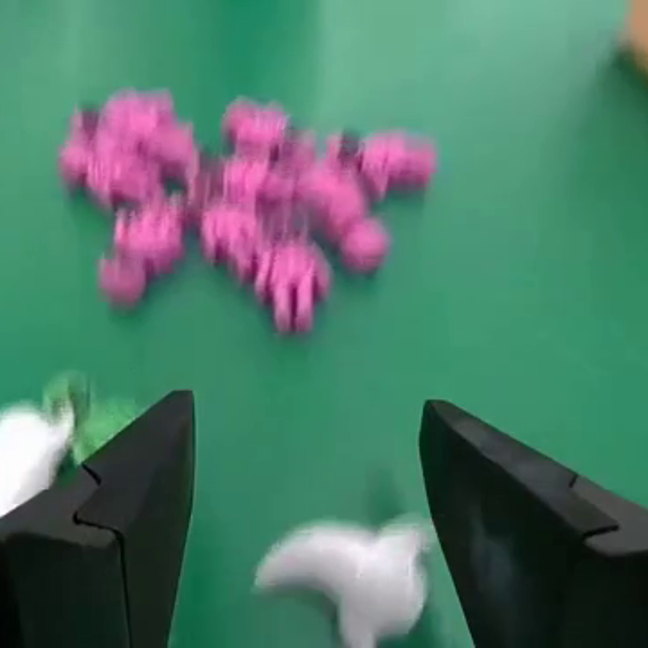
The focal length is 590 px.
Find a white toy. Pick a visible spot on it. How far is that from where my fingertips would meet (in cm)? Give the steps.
Where the fingertips would meet: pixel (311, 423), depth ≈ 10.9 cm
White toy: pixel (355, 564), depth ≈ 11.4 cm
Ahead = object depth − fingertip depth = 11.4 − 10.9 = 0.5 cm
Right of the fingertips ≈ 0.9 cm
Down from the fingertips ≈ 2.9 cm
Straight-line distance = √(ahead² + right² + down²) = √(0.5² + 0.9² + 2.9²) = 3.1 cm
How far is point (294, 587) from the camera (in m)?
0.117
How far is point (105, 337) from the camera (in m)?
0.155
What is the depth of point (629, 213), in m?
0.184
